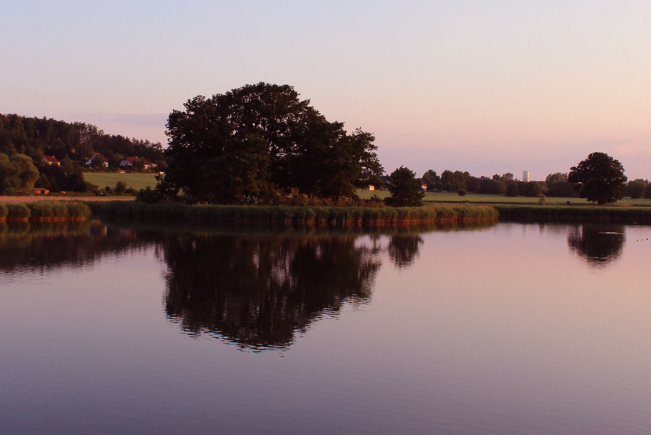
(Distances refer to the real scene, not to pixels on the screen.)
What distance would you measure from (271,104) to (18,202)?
64.3 feet

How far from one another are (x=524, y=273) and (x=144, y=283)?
12.7 metres

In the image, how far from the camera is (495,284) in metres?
22.5

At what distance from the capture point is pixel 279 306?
17193mm

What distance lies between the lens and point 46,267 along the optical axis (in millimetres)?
23741

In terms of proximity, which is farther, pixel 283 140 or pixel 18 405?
pixel 283 140

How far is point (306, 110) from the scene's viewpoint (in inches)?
2292

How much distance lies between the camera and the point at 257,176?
53.4 meters

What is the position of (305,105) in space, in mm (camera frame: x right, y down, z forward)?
(-1565, -8682, 58331)

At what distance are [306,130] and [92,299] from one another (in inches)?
1596

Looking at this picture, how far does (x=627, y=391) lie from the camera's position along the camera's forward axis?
425 inches

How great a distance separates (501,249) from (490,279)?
12587 mm

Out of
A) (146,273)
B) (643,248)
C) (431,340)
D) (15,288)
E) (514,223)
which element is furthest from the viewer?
(514,223)

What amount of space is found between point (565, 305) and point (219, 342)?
9447 mm

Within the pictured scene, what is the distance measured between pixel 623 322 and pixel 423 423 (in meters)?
9.10

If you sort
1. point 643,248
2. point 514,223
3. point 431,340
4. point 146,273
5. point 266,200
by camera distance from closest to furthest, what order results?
point 431,340, point 146,273, point 643,248, point 266,200, point 514,223

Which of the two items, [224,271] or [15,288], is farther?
[224,271]

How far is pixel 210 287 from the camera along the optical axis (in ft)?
65.5

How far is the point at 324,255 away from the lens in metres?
30.7

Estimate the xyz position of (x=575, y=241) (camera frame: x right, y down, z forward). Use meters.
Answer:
(13.83, 1.31, 42.84)

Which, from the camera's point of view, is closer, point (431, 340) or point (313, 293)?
point (431, 340)

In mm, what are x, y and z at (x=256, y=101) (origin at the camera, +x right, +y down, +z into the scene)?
(-5257, -8763, 56915)

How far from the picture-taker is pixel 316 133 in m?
56.2
